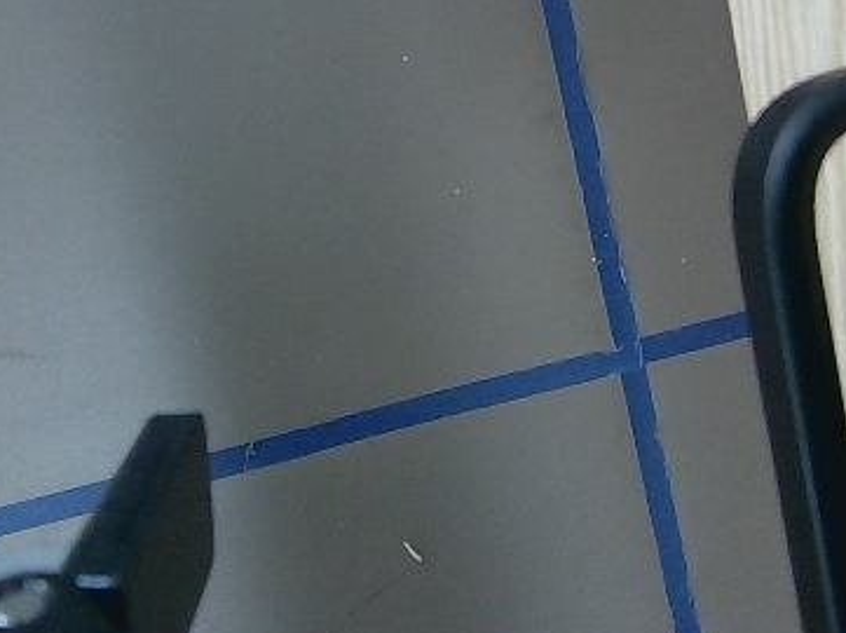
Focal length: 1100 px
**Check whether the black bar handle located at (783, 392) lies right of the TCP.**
Yep.

